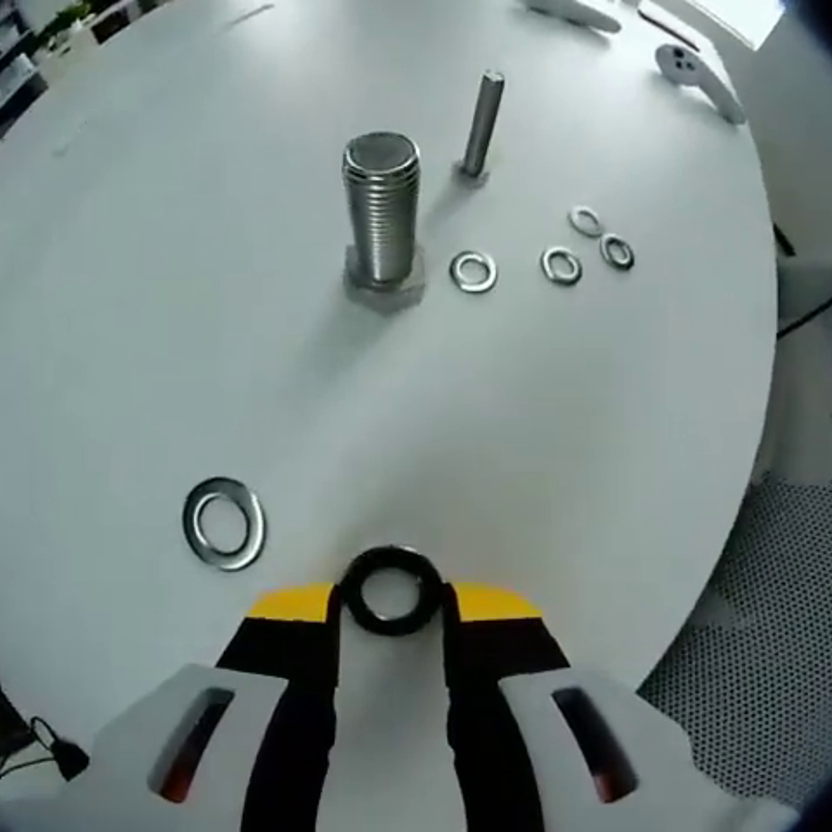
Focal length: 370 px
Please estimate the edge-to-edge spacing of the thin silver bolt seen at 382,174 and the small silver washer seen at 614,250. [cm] around 9.6cm
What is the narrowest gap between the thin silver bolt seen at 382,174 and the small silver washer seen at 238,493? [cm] around 8.5cm
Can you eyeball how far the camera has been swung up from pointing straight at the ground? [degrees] around 8°
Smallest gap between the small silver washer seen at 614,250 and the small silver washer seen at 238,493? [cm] around 18.3cm
